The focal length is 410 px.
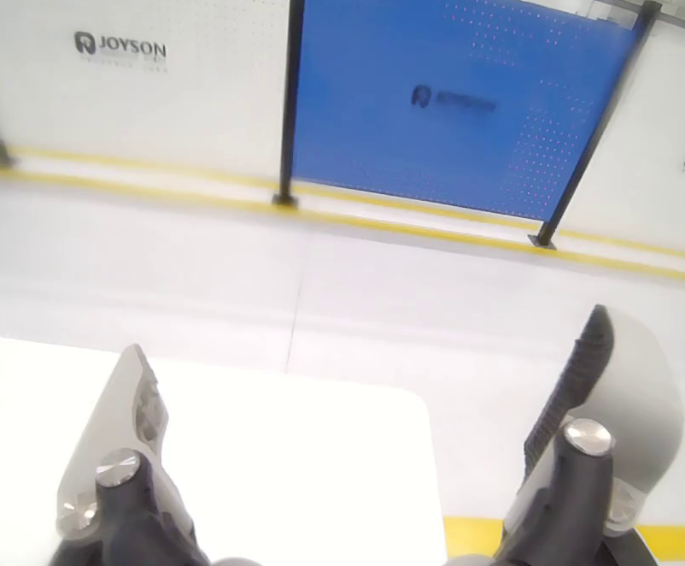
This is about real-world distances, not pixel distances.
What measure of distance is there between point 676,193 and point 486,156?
111.3 centimetres

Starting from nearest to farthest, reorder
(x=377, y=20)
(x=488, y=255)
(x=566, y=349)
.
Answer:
1. (x=566, y=349)
2. (x=377, y=20)
3. (x=488, y=255)

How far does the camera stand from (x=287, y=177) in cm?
213.2

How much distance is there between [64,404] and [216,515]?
0.202 metres

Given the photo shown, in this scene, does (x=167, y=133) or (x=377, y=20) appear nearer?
(x=377, y=20)

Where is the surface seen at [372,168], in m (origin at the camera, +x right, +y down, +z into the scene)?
(0.147, -0.568, 2.110)

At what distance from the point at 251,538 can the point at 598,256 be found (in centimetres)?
236.8

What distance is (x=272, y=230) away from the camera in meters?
1.921

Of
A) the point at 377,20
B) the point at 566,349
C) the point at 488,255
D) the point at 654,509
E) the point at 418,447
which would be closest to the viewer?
the point at 418,447

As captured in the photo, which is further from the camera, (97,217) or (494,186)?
(494,186)

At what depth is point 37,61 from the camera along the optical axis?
1.919 meters

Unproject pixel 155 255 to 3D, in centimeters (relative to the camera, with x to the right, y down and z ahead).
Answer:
(-74.3, -10.5, 167.9)

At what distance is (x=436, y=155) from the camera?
206.6 cm

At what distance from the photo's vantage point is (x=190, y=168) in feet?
7.148

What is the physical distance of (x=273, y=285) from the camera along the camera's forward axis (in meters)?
1.616

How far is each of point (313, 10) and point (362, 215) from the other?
2.884 ft

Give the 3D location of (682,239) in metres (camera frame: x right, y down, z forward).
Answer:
(2.007, -0.265, 2.292)

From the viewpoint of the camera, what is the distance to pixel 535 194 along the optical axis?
2.159m

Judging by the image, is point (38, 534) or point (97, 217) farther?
point (97, 217)

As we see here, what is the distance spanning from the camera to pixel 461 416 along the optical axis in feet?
4.035

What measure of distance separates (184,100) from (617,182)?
2.200 meters

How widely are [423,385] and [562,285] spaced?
1030mm

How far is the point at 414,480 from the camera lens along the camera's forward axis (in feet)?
1.265
